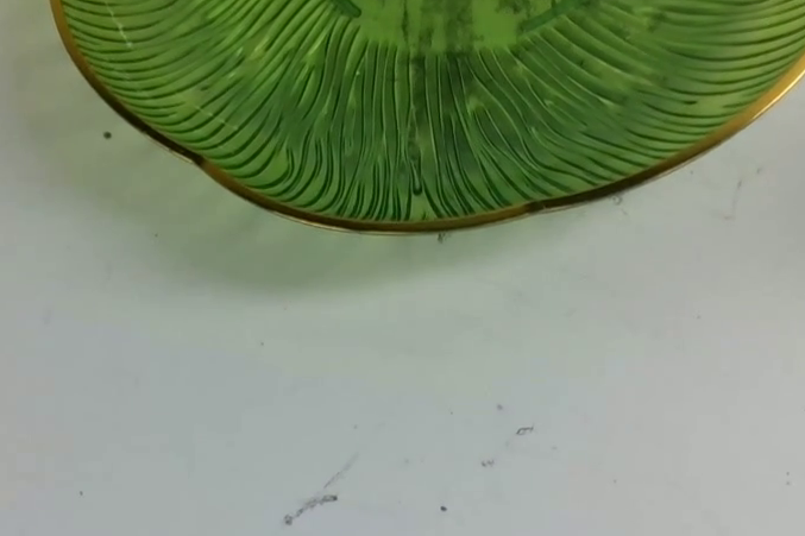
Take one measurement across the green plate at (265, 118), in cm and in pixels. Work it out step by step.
Actual span ≈ 18.3 cm
Opposite edges: (90, 85), (794, 85)
Span in pixels = 794 - 90 = 704 px
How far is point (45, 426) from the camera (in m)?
0.330
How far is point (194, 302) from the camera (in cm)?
32.8
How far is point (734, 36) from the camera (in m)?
0.292
